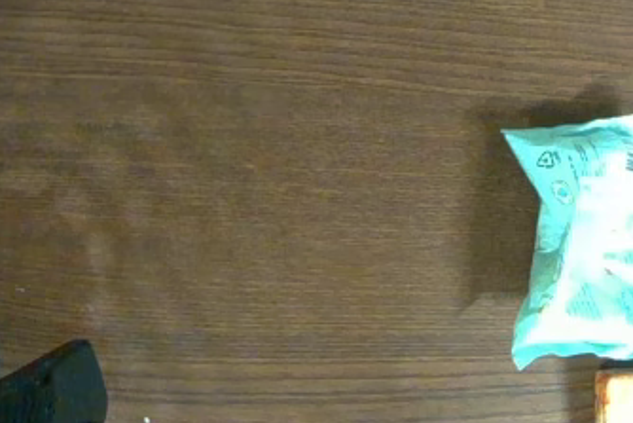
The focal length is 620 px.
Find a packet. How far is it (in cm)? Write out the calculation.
Pixel: (592, 164)
Edge pixels: (581, 126), (595, 354)
Size in pixels = √((595 - 581)² + (354 - 126)²) = 228 px
True size ≈ 11.0 cm
Distance = focal length × true size / size in pixels = 620 × 11.0 / 228 = 29.9 cm
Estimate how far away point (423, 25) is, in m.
0.340
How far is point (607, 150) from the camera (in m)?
0.298
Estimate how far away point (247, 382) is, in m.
0.308
